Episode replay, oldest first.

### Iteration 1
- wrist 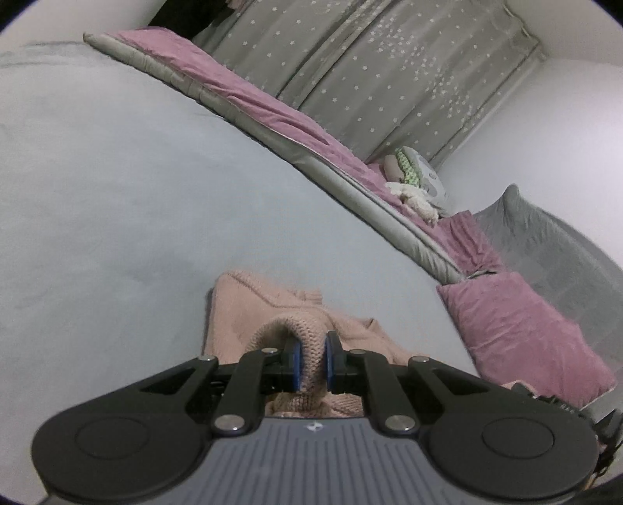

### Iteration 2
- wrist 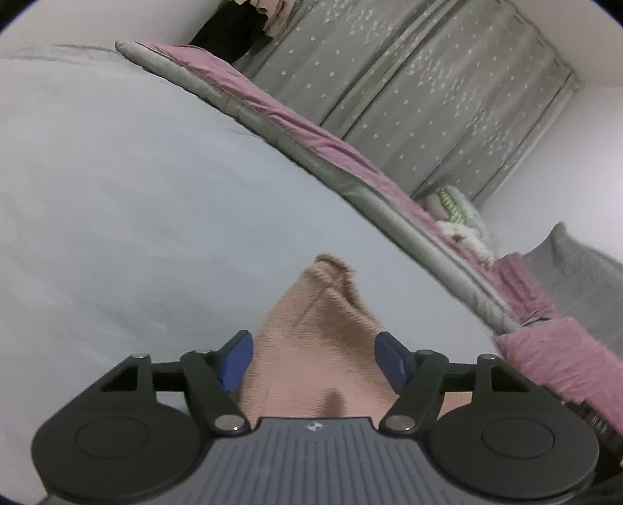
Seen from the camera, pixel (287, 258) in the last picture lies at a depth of 0.37 m.
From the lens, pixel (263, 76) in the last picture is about 1.96 m away.
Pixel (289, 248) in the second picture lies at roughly 0.39 m from the camera.
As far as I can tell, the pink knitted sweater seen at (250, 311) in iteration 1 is 0.29 m from the camera.
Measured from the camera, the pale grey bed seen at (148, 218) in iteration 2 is 0.25 m away.
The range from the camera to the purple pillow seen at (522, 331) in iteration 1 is 0.70 m.
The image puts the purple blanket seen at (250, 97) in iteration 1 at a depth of 0.82 m.
